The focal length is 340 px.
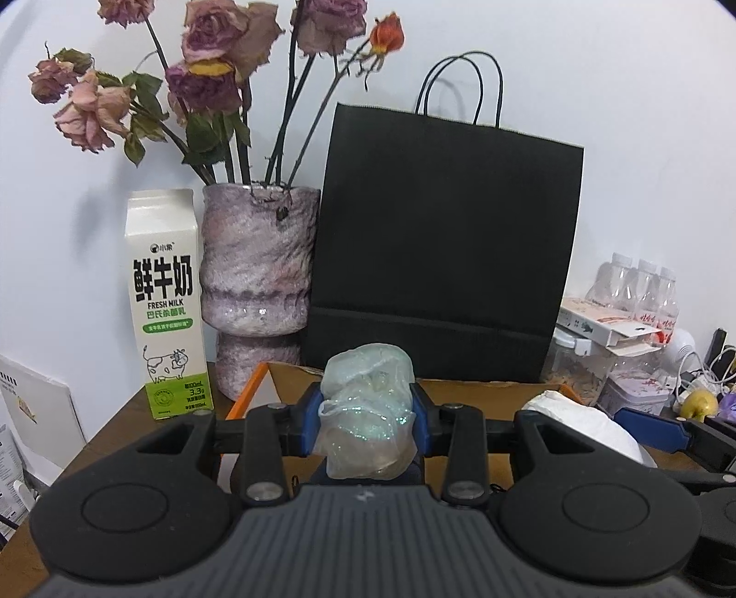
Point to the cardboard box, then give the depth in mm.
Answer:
(295, 382), 330 mm

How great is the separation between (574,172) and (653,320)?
301 mm

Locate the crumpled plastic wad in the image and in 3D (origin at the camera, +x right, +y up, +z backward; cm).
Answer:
[366, 410], at (0.0, -3.5, -11.3)

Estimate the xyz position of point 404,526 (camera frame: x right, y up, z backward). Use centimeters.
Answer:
(0.7, -3.7, -5.0)

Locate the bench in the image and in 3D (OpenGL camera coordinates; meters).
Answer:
(111,442), at (-0.253, -0.134, -0.252)

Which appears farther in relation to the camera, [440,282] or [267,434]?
[440,282]

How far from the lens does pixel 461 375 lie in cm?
33.8

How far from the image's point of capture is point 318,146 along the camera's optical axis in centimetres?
38.5

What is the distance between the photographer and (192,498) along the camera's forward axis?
0.052m

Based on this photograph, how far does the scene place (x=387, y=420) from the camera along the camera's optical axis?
0.367 feet

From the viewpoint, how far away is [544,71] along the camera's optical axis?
0.338 m

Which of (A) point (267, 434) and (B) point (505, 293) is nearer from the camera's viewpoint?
(A) point (267, 434)

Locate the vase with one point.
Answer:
(258,281)

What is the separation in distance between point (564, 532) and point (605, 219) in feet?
1.640

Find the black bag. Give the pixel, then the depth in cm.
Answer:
[442,249], 31.0 cm

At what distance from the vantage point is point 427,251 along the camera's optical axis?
31.2 centimetres

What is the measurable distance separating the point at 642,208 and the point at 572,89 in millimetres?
210

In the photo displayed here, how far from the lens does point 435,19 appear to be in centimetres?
32.4

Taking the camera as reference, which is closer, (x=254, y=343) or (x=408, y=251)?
(x=408, y=251)

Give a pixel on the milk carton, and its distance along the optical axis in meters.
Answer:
(166,304), 0.281 meters

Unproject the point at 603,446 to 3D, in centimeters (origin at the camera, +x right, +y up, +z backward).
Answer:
(6.1, -3.6, -6.7)

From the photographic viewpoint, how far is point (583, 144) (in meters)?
0.367

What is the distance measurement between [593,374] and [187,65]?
0.510 meters
